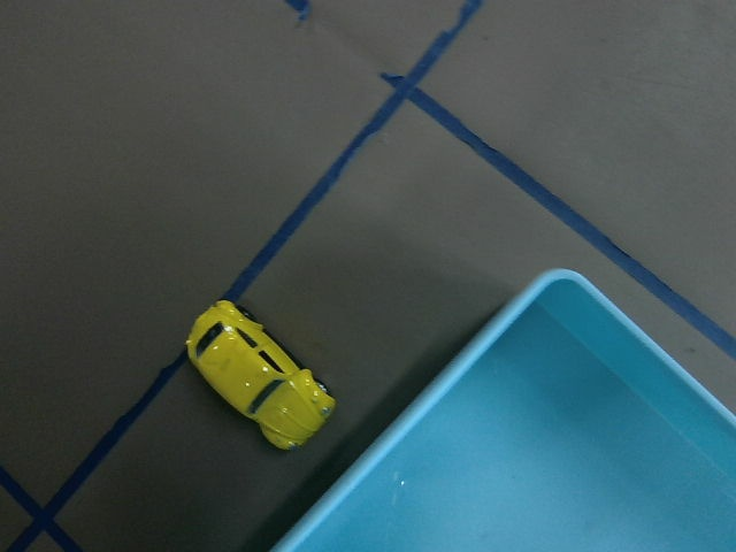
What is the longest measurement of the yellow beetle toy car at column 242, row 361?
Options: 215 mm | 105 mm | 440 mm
105 mm
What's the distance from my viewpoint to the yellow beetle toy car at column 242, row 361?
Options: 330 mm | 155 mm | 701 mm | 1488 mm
330 mm
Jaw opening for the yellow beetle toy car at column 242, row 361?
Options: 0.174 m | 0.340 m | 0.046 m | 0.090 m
0.046 m
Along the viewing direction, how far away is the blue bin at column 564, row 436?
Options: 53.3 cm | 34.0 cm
34.0 cm
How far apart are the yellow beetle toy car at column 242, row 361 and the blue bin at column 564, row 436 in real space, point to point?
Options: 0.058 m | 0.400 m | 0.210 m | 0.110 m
0.210 m
